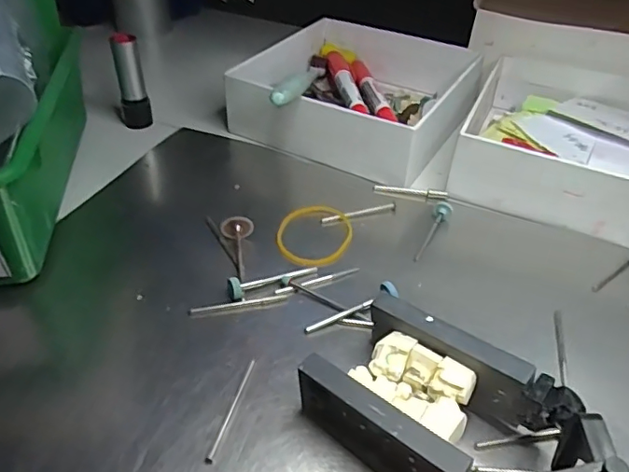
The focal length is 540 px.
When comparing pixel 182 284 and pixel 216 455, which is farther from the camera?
pixel 182 284

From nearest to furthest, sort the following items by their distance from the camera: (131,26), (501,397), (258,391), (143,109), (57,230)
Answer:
(501,397) < (258,391) < (57,230) < (143,109) < (131,26)

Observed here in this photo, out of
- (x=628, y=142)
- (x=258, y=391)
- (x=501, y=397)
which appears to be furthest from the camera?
(x=628, y=142)

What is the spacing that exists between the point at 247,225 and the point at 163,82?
31.0 cm

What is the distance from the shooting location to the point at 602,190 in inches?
10.92

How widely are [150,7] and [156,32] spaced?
0.071 ft

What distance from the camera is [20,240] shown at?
23.5 cm

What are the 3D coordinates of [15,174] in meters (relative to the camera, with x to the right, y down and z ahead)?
(-0.117, -0.024, 0.212)

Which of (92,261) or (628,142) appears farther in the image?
(628,142)

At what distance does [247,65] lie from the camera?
13.99 inches

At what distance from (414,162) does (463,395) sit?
164 mm

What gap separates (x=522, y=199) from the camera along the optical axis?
0.972 feet

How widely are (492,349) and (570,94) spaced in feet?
0.854

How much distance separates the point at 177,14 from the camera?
51.2 centimetres

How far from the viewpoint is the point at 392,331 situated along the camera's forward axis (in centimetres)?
21.0

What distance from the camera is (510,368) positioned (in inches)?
7.12

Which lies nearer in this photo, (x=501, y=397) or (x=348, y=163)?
(x=501, y=397)

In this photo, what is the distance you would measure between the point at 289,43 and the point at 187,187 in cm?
13.6

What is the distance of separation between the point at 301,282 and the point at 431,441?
10.8cm

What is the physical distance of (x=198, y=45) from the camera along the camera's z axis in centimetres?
54.7

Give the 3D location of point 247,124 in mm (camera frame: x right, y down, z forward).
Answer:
(-44, -74, 358)

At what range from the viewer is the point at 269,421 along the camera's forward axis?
0.200 m

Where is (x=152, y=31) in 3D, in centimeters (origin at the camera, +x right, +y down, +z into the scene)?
(-14.8, -18.7, 49.3)
